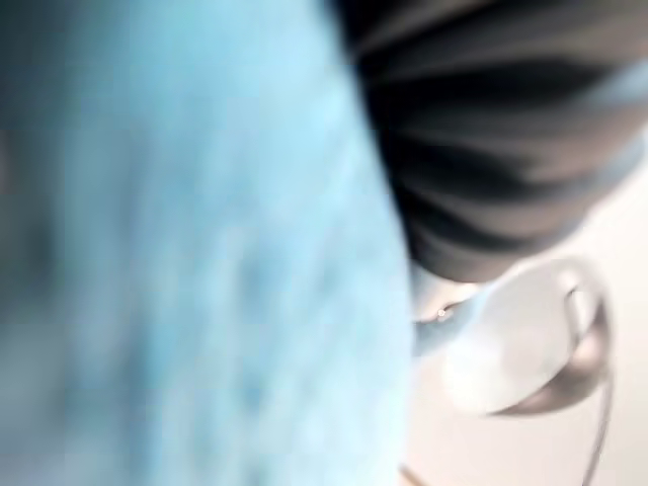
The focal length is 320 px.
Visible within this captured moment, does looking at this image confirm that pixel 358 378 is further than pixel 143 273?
Yes

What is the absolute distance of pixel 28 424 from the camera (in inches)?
1.99

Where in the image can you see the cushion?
[182,253]

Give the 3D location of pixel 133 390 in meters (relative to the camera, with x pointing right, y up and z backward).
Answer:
(-0.041, -0.027, -0.066)

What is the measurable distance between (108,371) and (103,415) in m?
0.011

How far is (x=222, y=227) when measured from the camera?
6.9 cm

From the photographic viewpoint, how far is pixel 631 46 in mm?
78

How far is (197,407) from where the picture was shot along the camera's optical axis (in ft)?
0.223

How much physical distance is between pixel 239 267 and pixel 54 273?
3.5 centimetres

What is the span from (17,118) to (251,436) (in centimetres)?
11.5

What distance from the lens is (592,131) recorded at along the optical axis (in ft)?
0.301

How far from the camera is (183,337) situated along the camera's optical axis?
0.219ft

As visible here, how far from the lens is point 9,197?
0.054 metres

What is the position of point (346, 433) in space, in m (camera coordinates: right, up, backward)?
(0.004, -0.047, -0.086)

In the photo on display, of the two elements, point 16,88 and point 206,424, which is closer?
point 206,424

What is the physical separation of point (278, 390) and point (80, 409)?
0.162ft

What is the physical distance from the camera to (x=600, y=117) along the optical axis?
0.278 feet

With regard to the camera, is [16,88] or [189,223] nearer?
[189,223]
